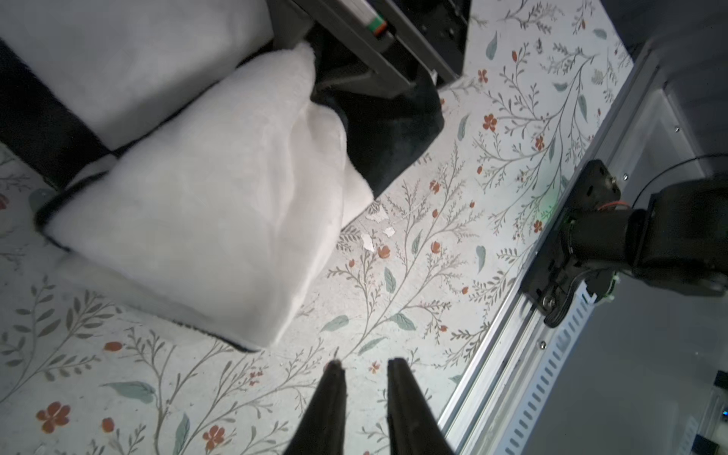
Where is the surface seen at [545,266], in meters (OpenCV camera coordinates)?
(0.209, 0.043, 0.290)

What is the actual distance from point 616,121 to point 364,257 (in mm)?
388

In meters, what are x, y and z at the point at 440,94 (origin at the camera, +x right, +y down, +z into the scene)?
(0.077, -0.120, 0.249)

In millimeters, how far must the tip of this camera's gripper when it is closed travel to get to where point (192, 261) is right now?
80

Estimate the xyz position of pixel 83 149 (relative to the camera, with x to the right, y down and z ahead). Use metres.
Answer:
(-0.169, -0.043, 0.154)

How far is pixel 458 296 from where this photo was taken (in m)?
0.261

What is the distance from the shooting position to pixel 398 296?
238mm

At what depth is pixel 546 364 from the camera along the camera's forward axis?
0.301m

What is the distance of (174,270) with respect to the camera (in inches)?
4.02

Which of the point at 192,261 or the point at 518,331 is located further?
the point at 518,331

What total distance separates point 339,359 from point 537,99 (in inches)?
13.22

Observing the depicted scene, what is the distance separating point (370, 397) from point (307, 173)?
0.196 meters

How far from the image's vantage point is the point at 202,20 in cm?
17.7

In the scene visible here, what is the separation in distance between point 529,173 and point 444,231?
12.9 centimetres

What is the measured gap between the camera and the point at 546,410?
30.3 centimetres

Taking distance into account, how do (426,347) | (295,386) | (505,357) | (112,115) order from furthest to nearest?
(505,357), (426,347), (295,386), (112,115)

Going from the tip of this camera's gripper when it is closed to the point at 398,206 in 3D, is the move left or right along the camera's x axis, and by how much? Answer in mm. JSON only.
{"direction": "right", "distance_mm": 33}

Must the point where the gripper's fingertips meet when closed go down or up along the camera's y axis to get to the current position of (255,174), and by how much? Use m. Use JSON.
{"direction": "up", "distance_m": 0.073}

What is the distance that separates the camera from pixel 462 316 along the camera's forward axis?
0.862 feet

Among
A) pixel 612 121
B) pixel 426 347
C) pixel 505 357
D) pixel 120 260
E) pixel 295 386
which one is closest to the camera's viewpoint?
pixel 120 260

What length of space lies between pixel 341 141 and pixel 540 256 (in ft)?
0.877

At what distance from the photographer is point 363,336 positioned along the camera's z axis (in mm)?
226

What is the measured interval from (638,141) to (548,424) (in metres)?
0.373

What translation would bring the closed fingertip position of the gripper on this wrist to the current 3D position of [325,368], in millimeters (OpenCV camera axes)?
(-32, 62, 120)

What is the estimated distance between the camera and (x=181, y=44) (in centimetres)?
17.4

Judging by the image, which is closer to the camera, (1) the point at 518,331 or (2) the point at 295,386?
(2) the point at 295,386
